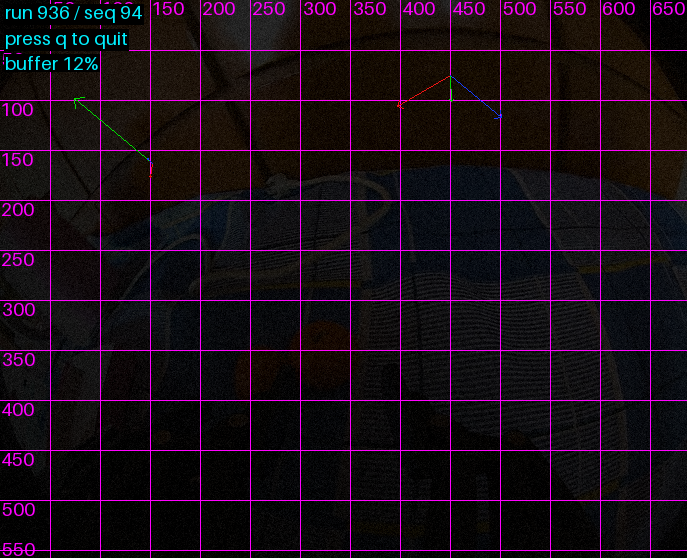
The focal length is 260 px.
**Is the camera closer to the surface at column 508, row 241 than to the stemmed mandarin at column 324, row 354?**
no

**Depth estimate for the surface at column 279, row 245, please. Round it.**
22 cm

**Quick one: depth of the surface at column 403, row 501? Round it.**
10 cm

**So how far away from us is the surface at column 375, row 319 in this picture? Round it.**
17 cm

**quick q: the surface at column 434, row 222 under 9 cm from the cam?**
no

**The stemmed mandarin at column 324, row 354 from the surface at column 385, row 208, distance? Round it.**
12 cm

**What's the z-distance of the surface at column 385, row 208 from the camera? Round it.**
19 cm

